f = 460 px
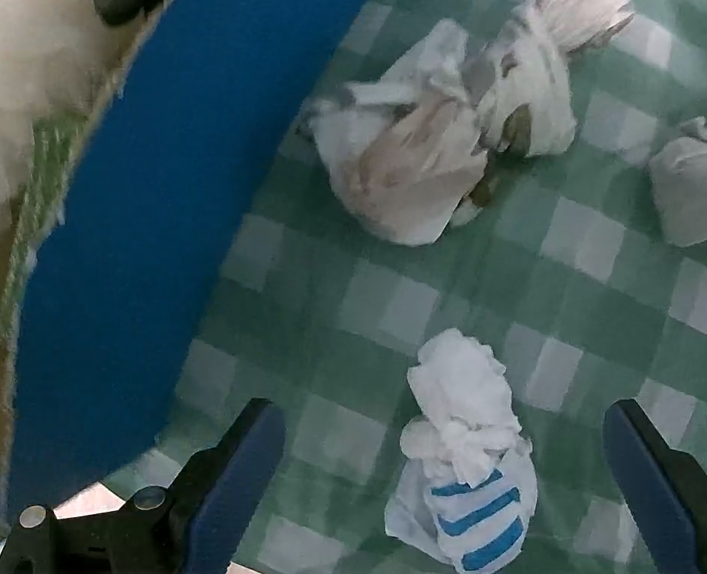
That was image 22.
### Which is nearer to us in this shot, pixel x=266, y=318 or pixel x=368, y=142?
pixel x=368, y=142

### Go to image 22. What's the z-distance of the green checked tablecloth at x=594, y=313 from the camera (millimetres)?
176

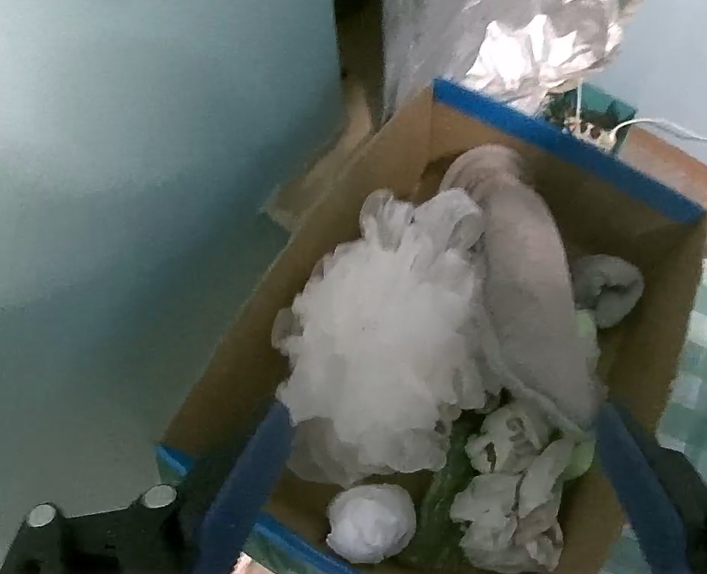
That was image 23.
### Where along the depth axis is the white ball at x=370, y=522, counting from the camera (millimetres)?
214

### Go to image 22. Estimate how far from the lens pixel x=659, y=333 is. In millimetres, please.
172

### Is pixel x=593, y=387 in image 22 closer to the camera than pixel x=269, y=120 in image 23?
Yep

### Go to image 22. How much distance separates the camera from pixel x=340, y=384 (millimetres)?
189

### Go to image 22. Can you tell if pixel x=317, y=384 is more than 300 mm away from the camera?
Nope

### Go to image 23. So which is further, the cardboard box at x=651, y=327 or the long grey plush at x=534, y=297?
cardboard box

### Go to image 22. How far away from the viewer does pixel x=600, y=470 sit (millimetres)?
173

